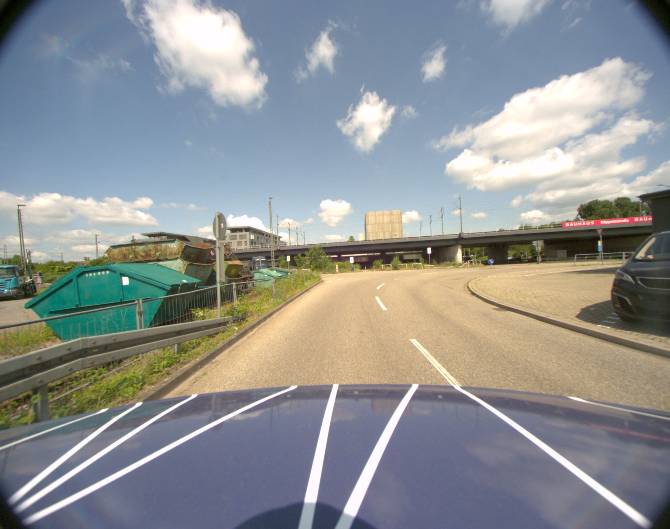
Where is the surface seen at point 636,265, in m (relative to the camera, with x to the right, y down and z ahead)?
(6.17, -0.04, 4.84)

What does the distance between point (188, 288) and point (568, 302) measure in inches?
458

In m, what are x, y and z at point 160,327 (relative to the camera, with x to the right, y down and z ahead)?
(-5.00, 1.73, 6.70)

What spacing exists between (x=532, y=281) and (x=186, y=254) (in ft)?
52.0

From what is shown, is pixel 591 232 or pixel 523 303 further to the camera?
pixel 591 232

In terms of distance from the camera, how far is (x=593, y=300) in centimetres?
725

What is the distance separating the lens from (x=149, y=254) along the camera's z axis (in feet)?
27.4

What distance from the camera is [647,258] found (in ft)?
16.0

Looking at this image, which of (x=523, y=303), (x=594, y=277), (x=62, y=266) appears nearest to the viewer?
(x=523, y=303)

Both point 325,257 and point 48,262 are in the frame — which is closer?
point 325,257

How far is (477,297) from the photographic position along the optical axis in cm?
991

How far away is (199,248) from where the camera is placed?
9996 millimetres

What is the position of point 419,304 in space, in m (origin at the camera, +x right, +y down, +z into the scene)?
(3.15, 1.40, 8.89)

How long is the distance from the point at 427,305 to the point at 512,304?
2618 millimetres

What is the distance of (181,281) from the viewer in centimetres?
742

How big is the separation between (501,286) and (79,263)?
109m

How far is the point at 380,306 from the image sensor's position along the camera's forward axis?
851cm

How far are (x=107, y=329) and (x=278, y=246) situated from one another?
54397 millimetres

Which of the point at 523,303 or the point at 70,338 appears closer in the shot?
the point at 70,338

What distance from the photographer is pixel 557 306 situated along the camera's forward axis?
22.7ft

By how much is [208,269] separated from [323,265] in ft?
115

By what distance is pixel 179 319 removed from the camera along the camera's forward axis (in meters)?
7.56

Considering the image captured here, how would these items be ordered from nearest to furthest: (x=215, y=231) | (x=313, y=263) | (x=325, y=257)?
(x=215, y=231)
(x=313, y=263)
(x=325, y=257)
